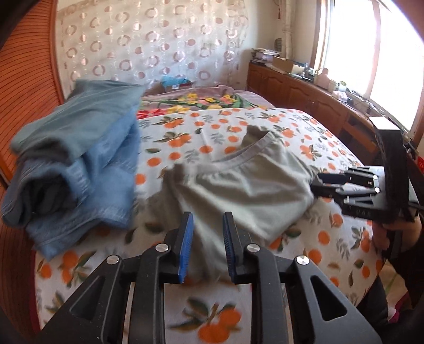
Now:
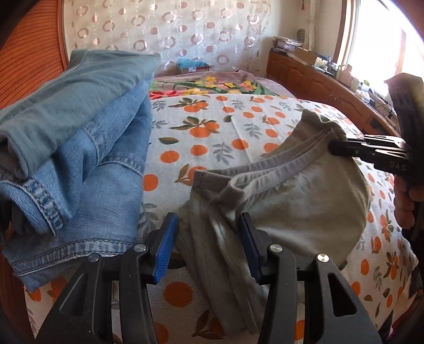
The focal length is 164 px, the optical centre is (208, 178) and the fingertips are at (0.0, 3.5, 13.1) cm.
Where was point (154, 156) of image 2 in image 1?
[142, 162]
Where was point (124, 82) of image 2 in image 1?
[120, 110]
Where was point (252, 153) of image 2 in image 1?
[214, 155]
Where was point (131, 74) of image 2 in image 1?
[124, 103]
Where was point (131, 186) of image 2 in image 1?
[127, 181]
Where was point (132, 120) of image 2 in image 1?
[126, 136]
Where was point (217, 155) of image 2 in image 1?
[188, 158]
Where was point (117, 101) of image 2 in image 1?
[116, 123]
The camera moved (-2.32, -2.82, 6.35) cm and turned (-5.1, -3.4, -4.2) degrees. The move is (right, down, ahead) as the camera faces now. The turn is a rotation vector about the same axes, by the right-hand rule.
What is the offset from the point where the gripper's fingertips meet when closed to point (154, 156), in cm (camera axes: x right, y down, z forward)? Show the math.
Match in image 1: (142, 162)
Lens distortion: small
Without the rotation = (142, 162) rotated by (5.1, 3.4, 4.2) degrees = (154, 143)
Disparity in y = 143 − 156 = -13 px
Pixels from centre = 143 − 178 = -35 px
Depth = (focal length × move down − pixels from centre × move ahead) / disparity = (164 × (-2.82) − (-35) × 6.35) / (-13) = (-462.48 − (-222.25)) / (-13) = -240.23 / (-13) = 18.5 cm
Right of the camera ≈ -6.4 cm
Down from the camera ≈ -2.6 cm
From the fingertips = (right, down, depth) − fingertips = (-6.4, -2.6, 18.5) − (0.0, 3.5, 13.1) = (-6.4, -6.1, 5.4) cm
Would the fingertips close on that exact spot? no
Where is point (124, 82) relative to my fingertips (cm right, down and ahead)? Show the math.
Match in image 1: (120, 110)
Lens distortion: too large to triangulate
Estimated depth ≈ 11.1 cm
Right of the camera ≈ -7.2 cm
Down from the camera ≈ -8.4 cm
From the fingertips = (right, down, depth) − fingertips = (-7.2, -8.4, 11.1) − (0.0, 3.5, 13.1) = (-7.2, -11.9, -2.0) cm
Would the fingertips close on that exact spot? no
